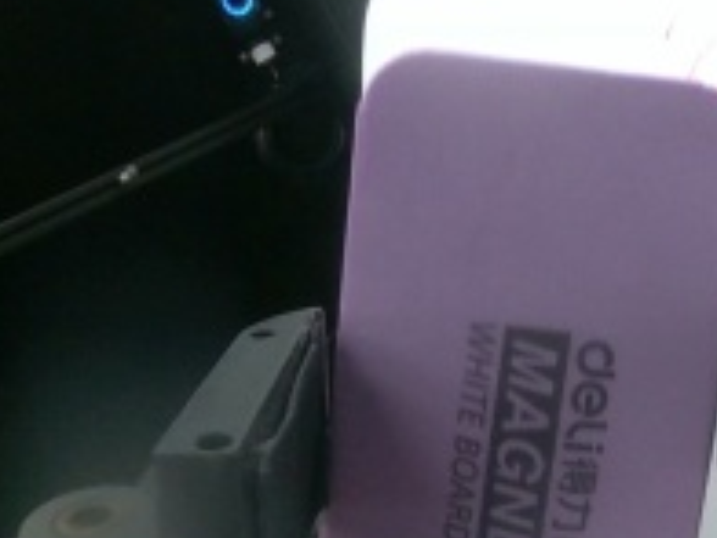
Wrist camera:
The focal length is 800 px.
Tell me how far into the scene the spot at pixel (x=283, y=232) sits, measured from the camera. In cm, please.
Around 162.9 centimeters.
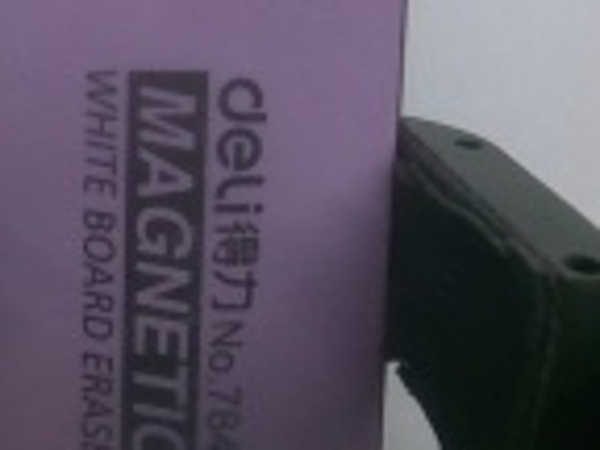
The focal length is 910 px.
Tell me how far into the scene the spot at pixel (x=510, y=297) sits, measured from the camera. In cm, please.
Around 8.2 centimeters.
